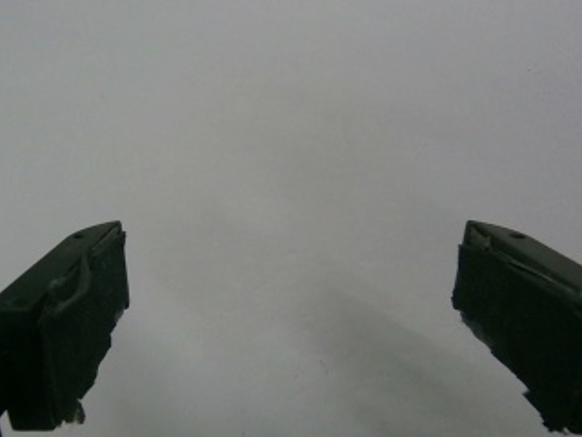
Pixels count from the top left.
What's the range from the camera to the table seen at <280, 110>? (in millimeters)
roughly 194mm
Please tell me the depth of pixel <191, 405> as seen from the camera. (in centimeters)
roughly 13.6cm
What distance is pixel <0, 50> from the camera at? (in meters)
roughly 0.241m
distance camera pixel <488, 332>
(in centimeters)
roughly 8.7cm
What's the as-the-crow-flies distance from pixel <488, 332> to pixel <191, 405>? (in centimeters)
roughly 10.0cm
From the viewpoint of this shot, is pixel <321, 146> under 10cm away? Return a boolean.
false
